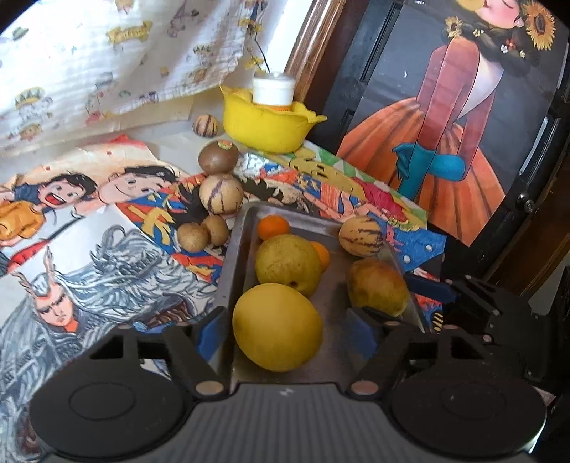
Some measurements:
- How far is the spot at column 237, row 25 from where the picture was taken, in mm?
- 358 millimetres
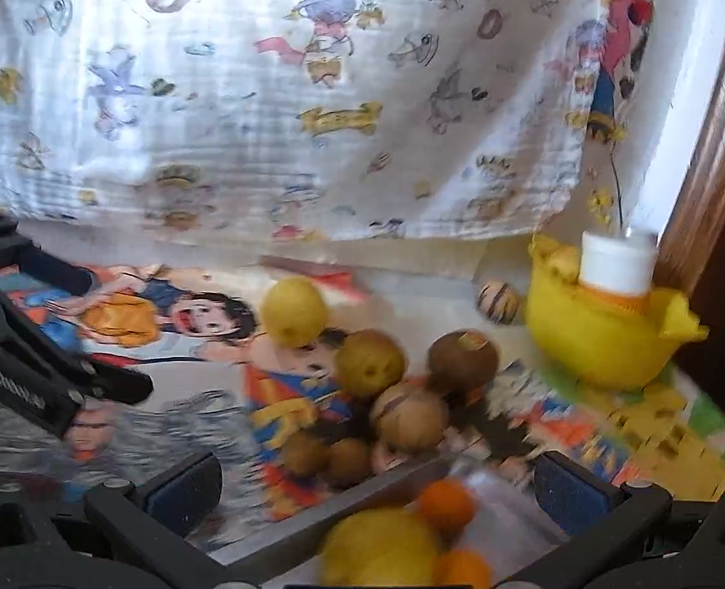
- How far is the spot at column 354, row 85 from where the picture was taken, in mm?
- 366 millimetres
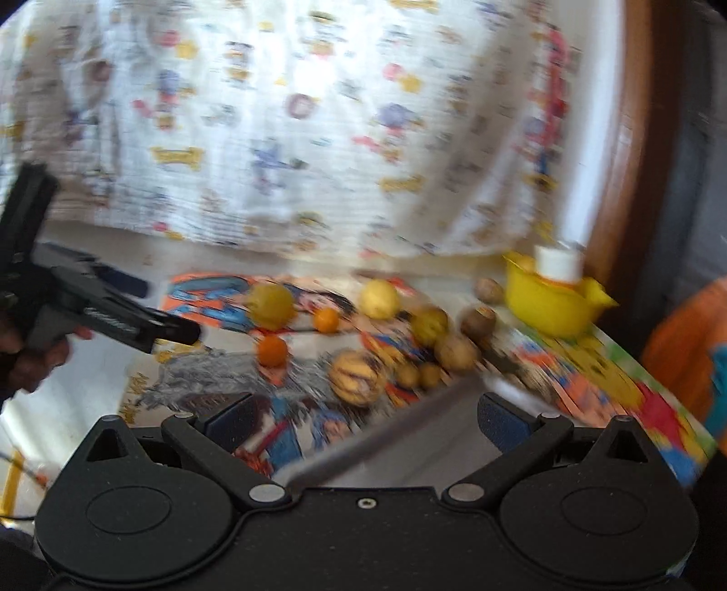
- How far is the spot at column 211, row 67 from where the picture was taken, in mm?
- 306 millimetres
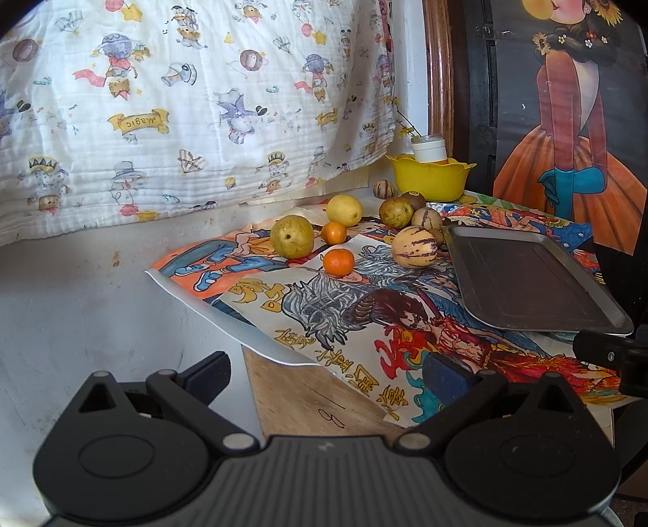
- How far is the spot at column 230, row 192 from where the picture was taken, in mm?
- 368 millimetres
